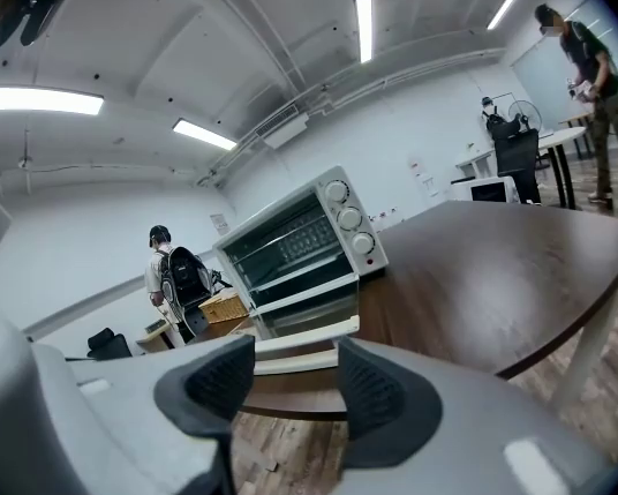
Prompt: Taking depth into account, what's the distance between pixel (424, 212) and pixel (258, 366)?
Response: Approximately 87.6 centimeters.

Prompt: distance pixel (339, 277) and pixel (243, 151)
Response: Approximately 391.8 centimeters.

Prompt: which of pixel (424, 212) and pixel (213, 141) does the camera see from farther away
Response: Pixel (213, 141).

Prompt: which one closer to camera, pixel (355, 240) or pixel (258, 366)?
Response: Pixel (258, 366).

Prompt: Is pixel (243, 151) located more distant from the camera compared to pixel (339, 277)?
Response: Yes.

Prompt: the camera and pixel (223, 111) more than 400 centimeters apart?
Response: No.

